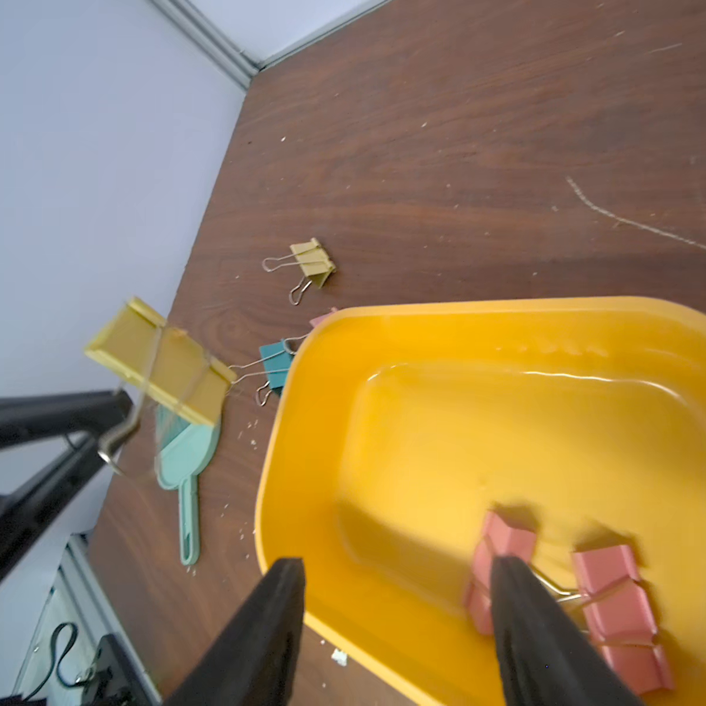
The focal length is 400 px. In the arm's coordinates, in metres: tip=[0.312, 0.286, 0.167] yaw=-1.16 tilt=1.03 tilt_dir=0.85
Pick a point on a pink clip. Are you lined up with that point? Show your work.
Pink clip: at (500, 544)
Going straight down, the gripper lands at: (545, 564)
Gap right in the picture ≈ -0.018 m
Gap up in the picture ≈ 0.009 m
Picture right, in the arm's axes = (cos(yaw), sin(yaw)) = (cos(-1.16), sin(-1.16)) = (0.399, -0.917)
Picture up, in the arm's axes = (-sin(yaw), cos(yaw)) = (0.917, 0.399)
Move = gap right · picture right + gap up · picture up = -0.018 · (0.399, -0.917) + 0.009 · (0.917, 0.399) = (0.001, 0.020) m
Goal = tip + move = (0.312, 0.286) + (0.001, 0.020) = (0.313, 0.306) m
Distance to move = √(0.001² + 0.020²) = 0.02002 m
Lined up (within 0.02 m)? 0.02002 ≥ 0.02, so no
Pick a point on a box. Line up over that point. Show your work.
Box: at (530, 428)
Going straight down, the gripper lands at: (545, 564)
Gap right in the picture ≈ 0.003 m
Gap up in the picture ≈ 0.065 m
Picture right, in the arm's axes = (cos(yaw), sin(yaw)) = (cos(-1.16), sin(-1.16)) = (0.399, -0.917)
Picture up, in the arm's axes = (-sin(yaw), cos(yaw)) = (0.917, 0.399)
Move = gap right · picture right + gap up · picture up = 0.003 · (0.399, -0.917) + 0.065 · (0.917, 0.399) = (0.061, 0.023) m
Goal = tip + move = (0.312, 0.286) + (0.061, 0.023) = (0.373, 0.309) m
Distance to move = √(0.061² + 0.023²) = 0.065 m
Lined up before the move (within 0.02 m)? 0.065 ≥ 0.02, so no
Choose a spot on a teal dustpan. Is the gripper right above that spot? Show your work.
Teal dustpan: at (187, 452)
Going straight down, the gripper lands at: (545, 564)
Gap right in the picture ≈ -0.368 m
Gap up in the picture ≈ 0.095 m
Picture right, in the arm's axes = (cos(yaw), sin(yaw)) = (cos(-1.16), sin(-1.16)) = (0.399, -0.917)
Picture up, in the arm's axes = (-sin(yaw), cos(yaw)) = (0.917, 0.399)
Move = gap right · picture right + gap up · picture up = -0.368 · (0.399, -0.917) + 0.095 · (0.917, 0.399) = (-0.060, 0.375) m
Goal = tip + move = (0.312, 0.286) + (-0.060, 0.375) = (0.252, 0.661) m
Distance to move = √((-0.060)² + 0.375²) = 0.380 m
Lined up (within 0.02 m)? 0.380 ≥ 0.02, so no
